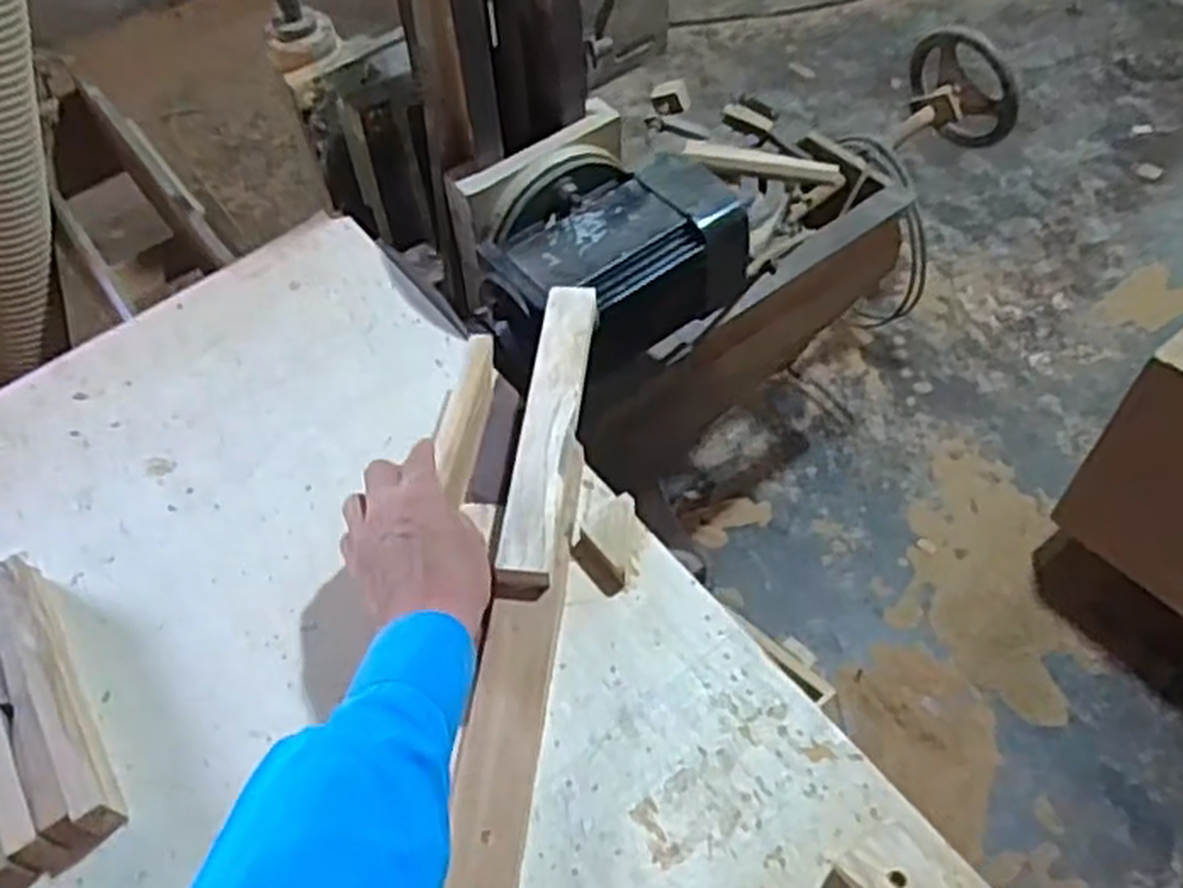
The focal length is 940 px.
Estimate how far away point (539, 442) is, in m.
0.73
